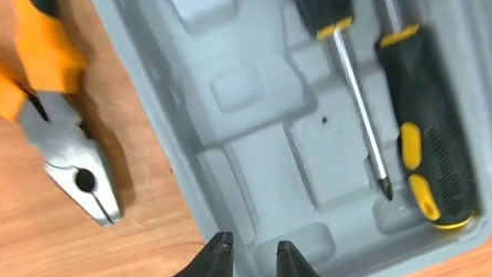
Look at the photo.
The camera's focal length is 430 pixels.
> need to line the fingers up with the thick handle located at (54, 65), which way, left or right?
left
> Fingertips: closer than 200 millimetres to the pliers located at (40, 106)? Answer yes or no.
yes
> sideways offset the black-and-yellow screwdriver located at (437, 163) vs gripper
right 75 millimetres
> How far ahead of the fingertips, in the direction they point, is the thick handle located at (54, 65)?
~56 millimetres
